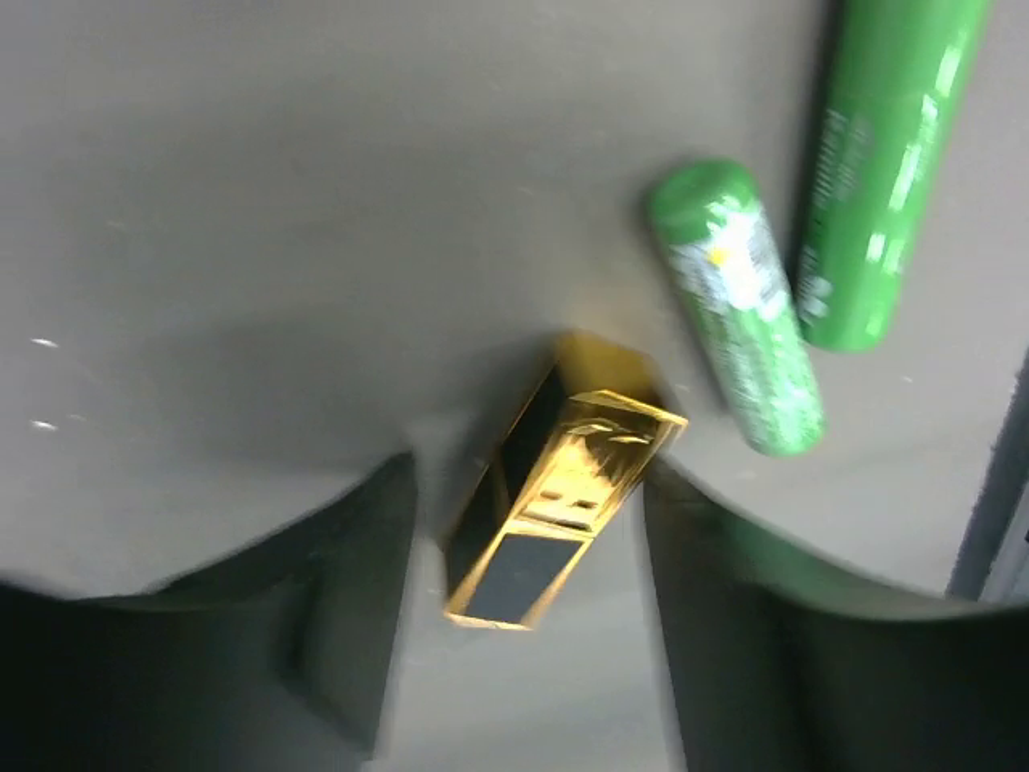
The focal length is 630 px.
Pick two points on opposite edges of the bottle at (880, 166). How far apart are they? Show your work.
True size ≈ 2.0 cm
Opposite edges: (818, 149), (931, 181)
Size in pixels = √((931 - 818)² + (181 - 149)²) = 117 px
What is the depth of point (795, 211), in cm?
12.6
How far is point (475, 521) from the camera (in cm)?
15.1
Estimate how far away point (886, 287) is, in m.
0.120
